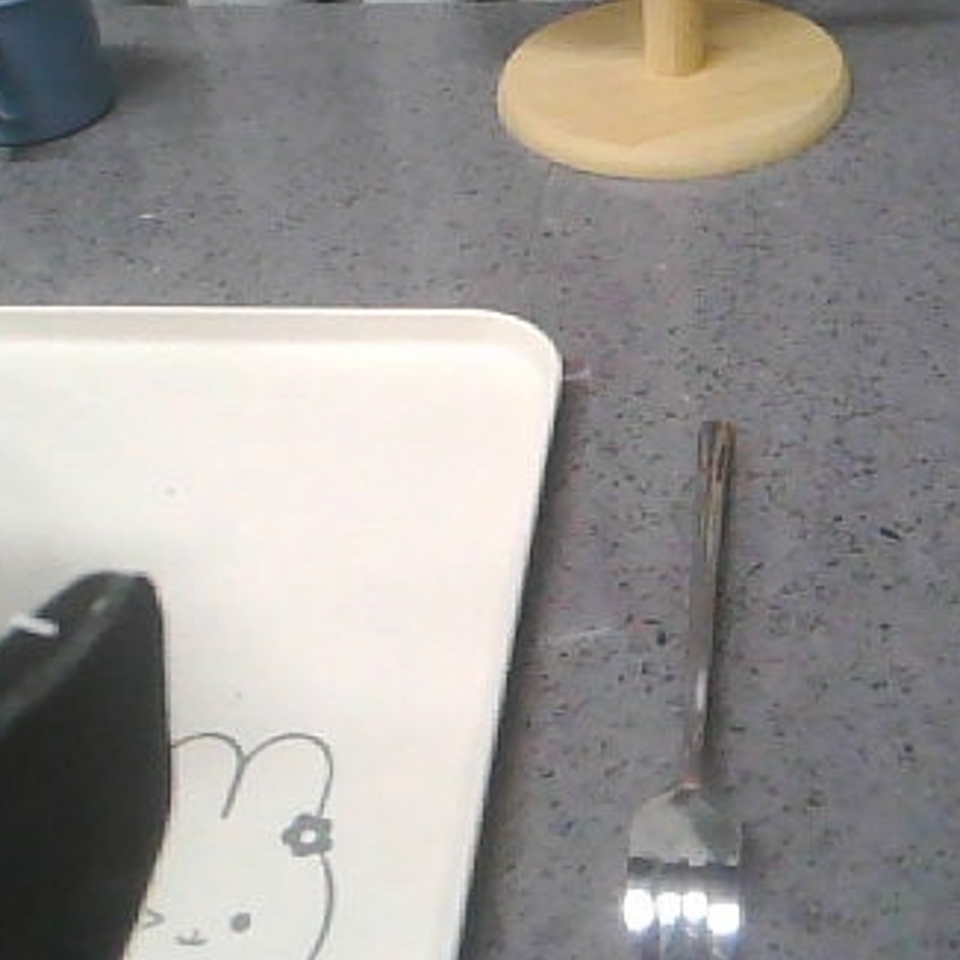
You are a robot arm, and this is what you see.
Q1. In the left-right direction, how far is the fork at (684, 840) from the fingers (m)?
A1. 0.023 m to the right

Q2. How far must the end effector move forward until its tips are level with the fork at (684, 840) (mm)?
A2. 162 mm

